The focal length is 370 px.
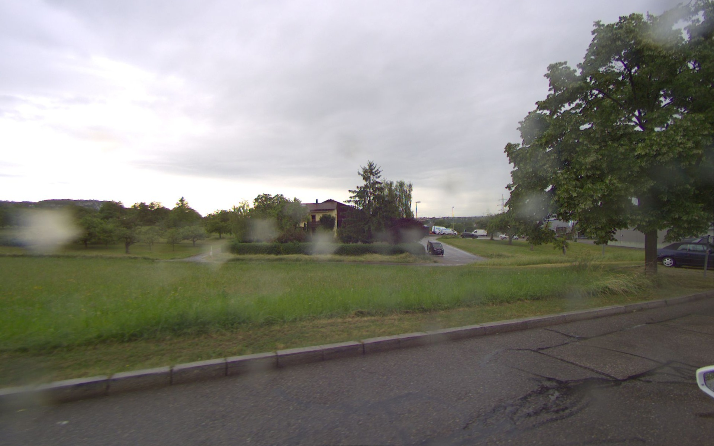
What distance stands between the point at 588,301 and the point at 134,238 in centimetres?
7148

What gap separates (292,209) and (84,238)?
44.6 metres

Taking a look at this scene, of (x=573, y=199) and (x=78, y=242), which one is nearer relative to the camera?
(x=573, y=199)

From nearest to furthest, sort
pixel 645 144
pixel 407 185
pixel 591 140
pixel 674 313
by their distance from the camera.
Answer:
pixel 674 313
pixel 645 144
pixel 591 140
pixel 407 185

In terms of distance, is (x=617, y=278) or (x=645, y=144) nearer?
(x=617, y=278)

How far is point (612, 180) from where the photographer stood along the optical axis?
10.8 meters

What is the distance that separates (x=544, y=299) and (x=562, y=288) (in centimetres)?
121

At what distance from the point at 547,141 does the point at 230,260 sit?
3869cm

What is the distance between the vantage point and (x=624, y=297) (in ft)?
25.8

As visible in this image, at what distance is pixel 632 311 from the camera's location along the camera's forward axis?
6.80 metres

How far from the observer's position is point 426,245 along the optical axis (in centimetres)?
4833

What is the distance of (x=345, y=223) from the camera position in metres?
61.1

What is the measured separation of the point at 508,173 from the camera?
53.3 feet

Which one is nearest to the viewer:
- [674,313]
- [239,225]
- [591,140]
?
[674,313]

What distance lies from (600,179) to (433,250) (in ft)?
152

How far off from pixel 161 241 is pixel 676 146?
283 feet

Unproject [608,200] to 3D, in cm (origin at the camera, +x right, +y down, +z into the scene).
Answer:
(749, -72, 1100)

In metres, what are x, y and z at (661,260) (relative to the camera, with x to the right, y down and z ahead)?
(16.94, 1.87, 20.53)

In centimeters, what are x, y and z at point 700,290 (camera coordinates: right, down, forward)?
(904, 164, 971)

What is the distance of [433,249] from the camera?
5682 cm

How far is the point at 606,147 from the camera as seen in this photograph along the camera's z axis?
11.7m

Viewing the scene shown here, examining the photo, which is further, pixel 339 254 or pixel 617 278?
pixel 339 254

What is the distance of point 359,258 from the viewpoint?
48220 millimetres
